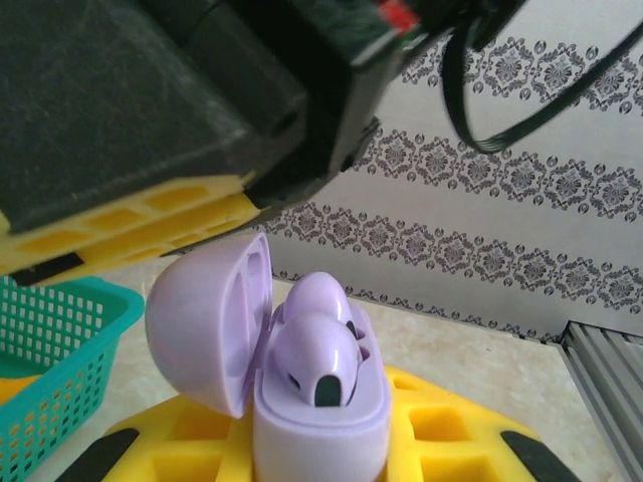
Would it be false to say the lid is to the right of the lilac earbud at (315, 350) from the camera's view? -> yes
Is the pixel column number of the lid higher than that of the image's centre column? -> no
